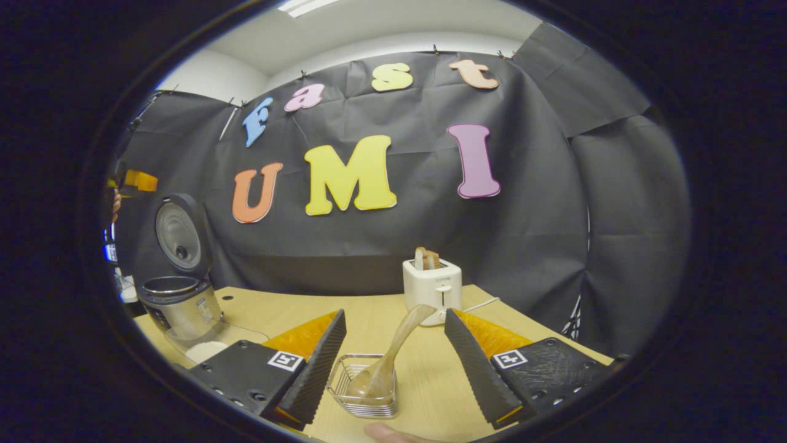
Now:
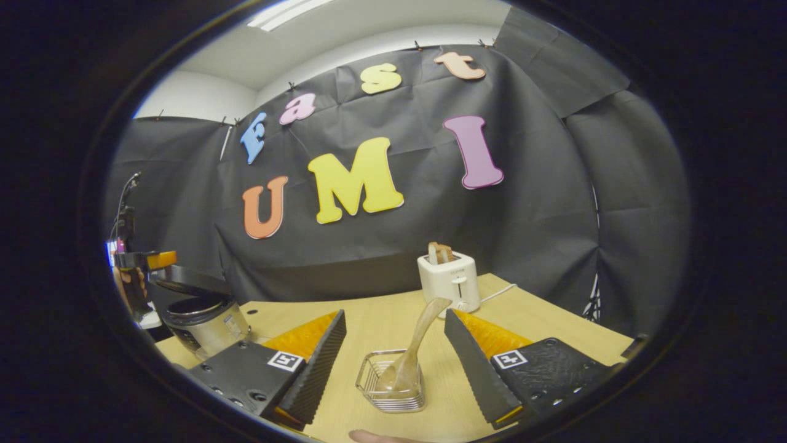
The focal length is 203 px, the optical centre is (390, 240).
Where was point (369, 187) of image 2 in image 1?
[363, 184]
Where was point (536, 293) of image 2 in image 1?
[518, 308]
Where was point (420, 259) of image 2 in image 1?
[406, 263]
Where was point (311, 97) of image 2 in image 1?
[320, 88]
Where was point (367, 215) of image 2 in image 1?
[358, 211]
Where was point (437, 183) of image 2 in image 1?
[432, 188]
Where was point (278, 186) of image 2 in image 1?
[272, 172]
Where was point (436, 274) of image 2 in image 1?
[420, 280]
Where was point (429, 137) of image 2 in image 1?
[431, 141]
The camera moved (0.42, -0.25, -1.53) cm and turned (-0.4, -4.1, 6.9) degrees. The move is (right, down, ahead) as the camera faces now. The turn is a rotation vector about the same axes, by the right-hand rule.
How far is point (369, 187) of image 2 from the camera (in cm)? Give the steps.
Same point in image 1: (363, 184)
Lens distortion: too large to triangulate
Estimated depth ≈ 70.2 cm
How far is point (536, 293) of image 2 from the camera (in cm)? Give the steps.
Same point in image 1: (518, 308)
Lens distortion: too large to triangulate
Estimated depth ≈ 58.4 cm
